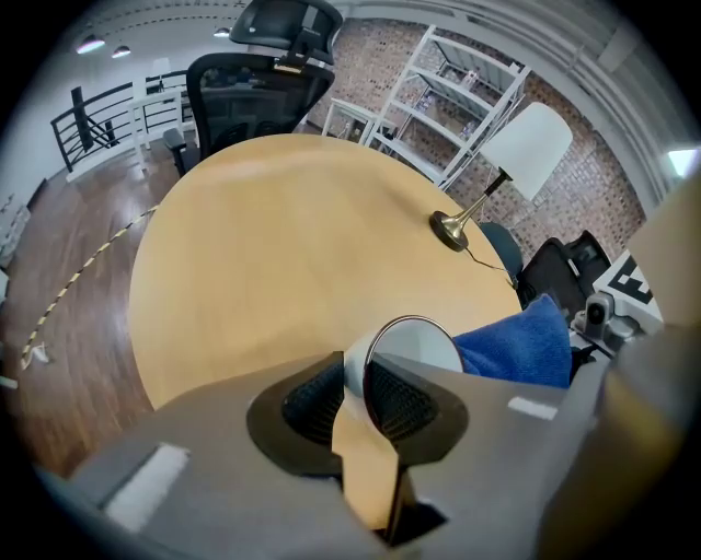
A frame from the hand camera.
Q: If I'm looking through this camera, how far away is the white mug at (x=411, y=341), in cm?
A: About 11.8 cm.
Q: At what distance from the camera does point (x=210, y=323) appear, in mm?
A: The camera is 128 mm from point (x=210, y=323).
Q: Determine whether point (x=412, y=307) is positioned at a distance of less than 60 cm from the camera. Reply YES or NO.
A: YES
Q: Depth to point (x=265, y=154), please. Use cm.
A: It's roughly 29.6 cm from the lens.
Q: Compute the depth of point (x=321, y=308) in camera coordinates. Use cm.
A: I'd say 18.2 cm.
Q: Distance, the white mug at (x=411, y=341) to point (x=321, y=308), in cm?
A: Somewhere around 10.3 cm.
